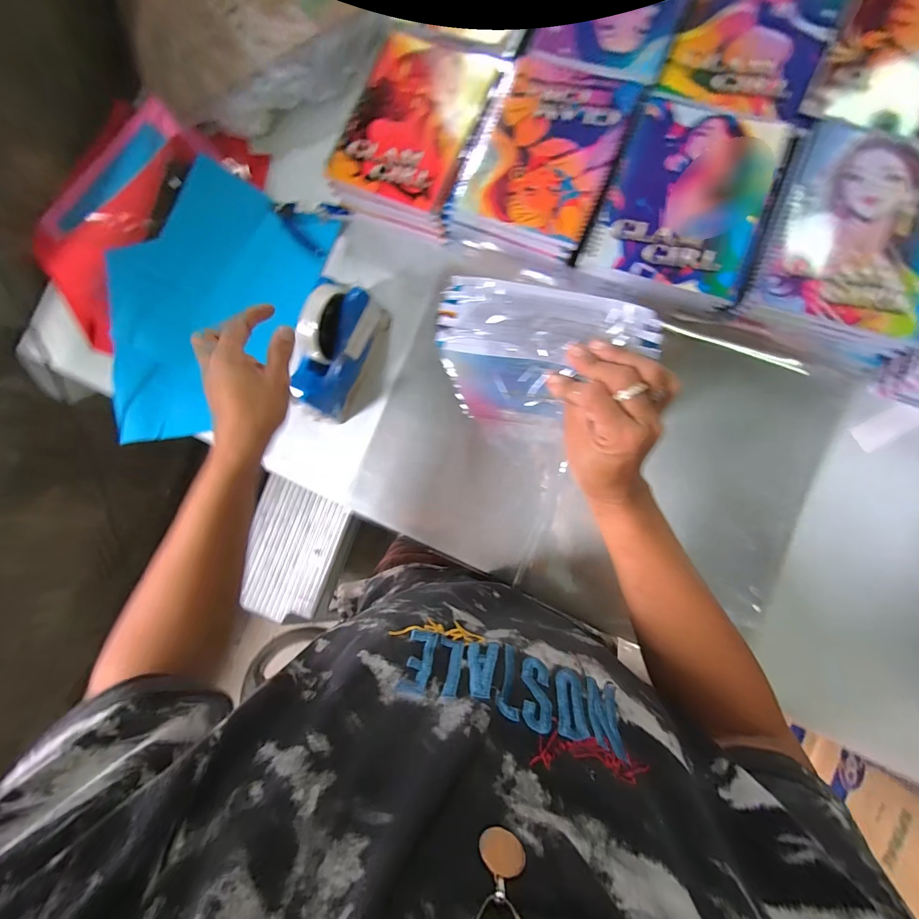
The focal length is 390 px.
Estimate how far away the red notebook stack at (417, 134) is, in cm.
49.4
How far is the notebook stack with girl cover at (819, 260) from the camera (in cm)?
40.6
